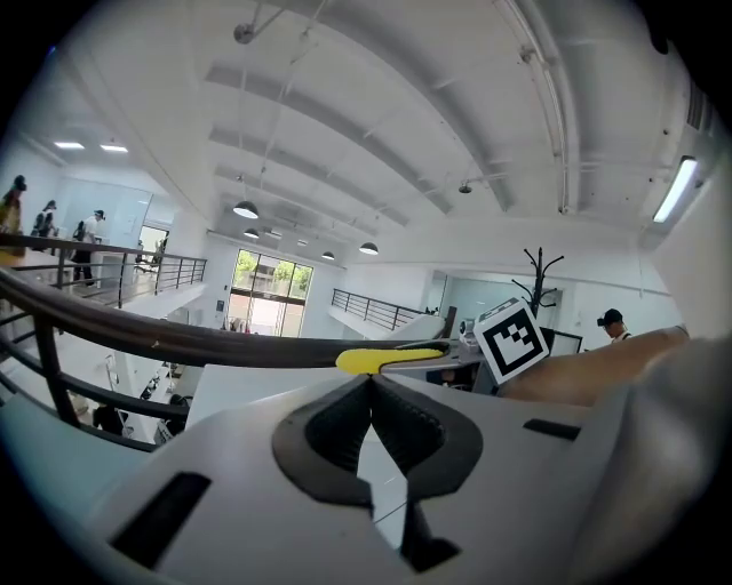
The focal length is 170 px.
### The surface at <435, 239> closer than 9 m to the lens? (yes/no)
yes

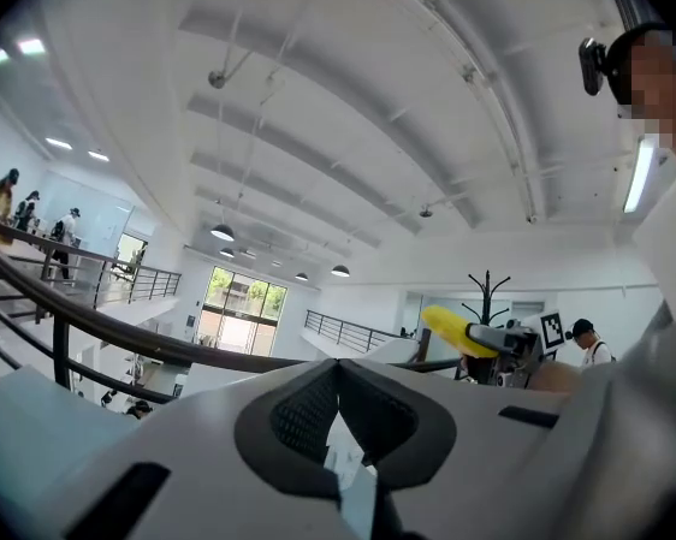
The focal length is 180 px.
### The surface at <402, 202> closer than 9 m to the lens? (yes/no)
yes

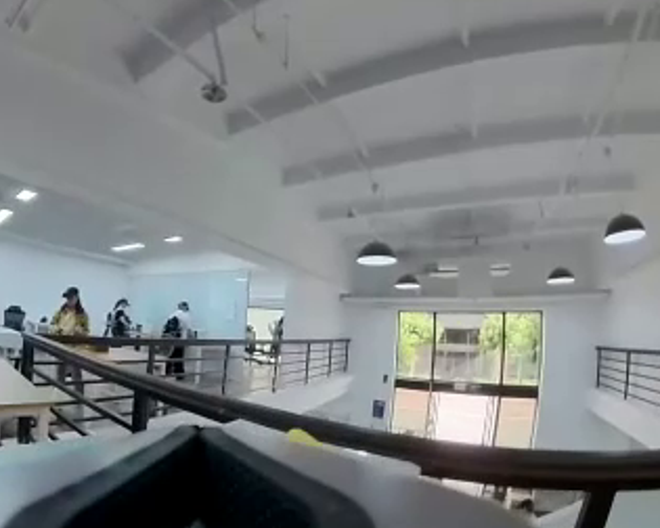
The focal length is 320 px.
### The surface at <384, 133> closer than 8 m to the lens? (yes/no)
yes

